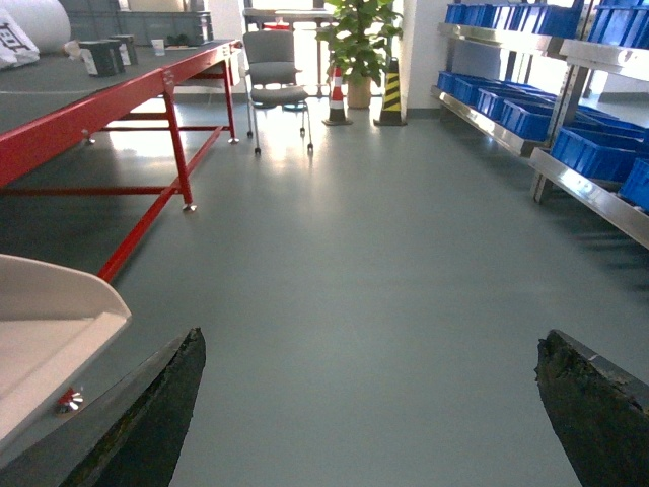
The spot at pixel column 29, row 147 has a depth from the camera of 108 cm.
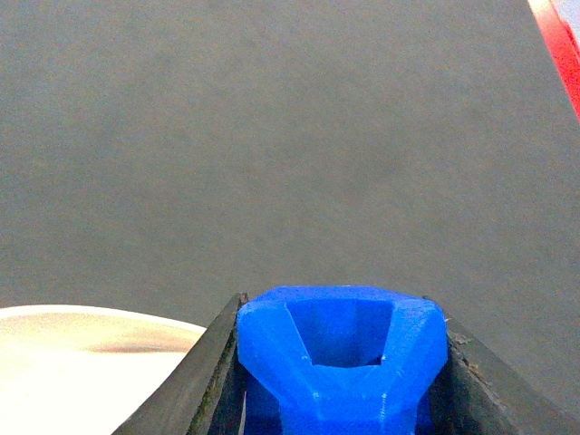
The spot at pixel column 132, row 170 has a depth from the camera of 45 cm.
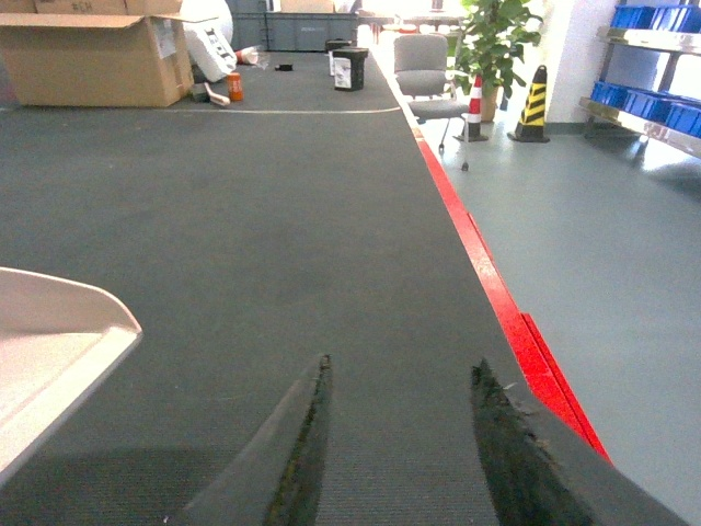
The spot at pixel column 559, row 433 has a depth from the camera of 7 cm.
